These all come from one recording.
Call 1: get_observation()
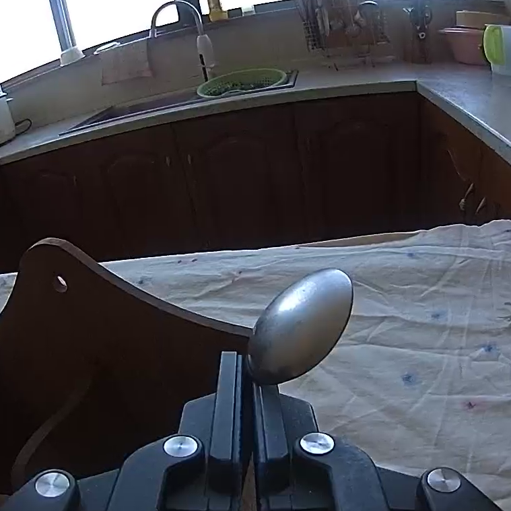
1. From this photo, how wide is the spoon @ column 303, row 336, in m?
0.020 meters.
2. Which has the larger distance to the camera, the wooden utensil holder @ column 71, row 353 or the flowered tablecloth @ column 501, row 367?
The flowered tablecloth.
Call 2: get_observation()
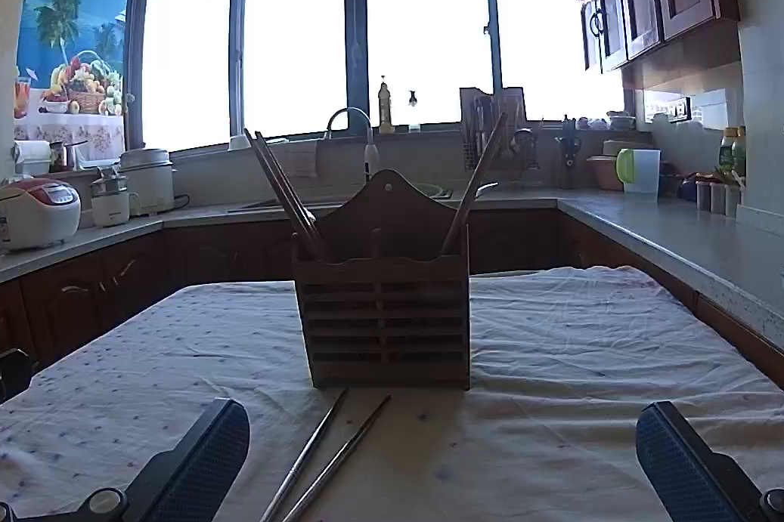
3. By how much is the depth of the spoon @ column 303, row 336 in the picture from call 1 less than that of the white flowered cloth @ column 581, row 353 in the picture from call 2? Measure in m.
0.311 meters.
